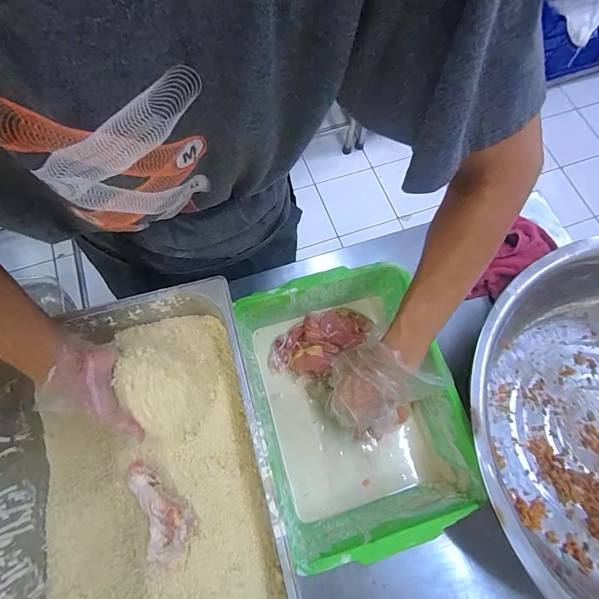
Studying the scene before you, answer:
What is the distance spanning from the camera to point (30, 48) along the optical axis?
16.8 centimetres

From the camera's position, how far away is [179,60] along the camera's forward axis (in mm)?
201

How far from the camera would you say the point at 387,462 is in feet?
1.835

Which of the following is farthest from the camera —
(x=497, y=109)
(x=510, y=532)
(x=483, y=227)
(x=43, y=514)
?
(x=43, y=514)

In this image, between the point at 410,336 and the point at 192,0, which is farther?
the point at 410,336

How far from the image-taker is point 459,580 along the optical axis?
0.533 m

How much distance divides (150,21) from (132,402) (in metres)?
0.455

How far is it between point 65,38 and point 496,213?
13.68 inches

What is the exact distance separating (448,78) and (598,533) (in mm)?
689

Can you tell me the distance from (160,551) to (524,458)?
1.861 feet

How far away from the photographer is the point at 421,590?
0.533m

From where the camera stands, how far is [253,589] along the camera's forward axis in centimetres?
46.4

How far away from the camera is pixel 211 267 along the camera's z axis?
0.584 m

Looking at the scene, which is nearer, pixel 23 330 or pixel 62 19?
pixel 62 19

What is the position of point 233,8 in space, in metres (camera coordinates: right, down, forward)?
(-0.034, -0.153, 0.187)

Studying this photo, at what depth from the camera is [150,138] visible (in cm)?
24.1

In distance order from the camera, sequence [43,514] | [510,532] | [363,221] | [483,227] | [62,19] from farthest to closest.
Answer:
[363,221], [43,514], [510,532], [483,227], [62,19]

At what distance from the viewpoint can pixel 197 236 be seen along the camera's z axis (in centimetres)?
49.5

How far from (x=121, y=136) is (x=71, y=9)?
0.082 m

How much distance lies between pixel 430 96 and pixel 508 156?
0.121m

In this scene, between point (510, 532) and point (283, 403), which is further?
point (283, 403)

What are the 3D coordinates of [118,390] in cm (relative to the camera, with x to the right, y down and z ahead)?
(-25.0, 12.5, 49.1)

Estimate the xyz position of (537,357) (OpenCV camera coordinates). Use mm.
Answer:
(421, 103, 630)
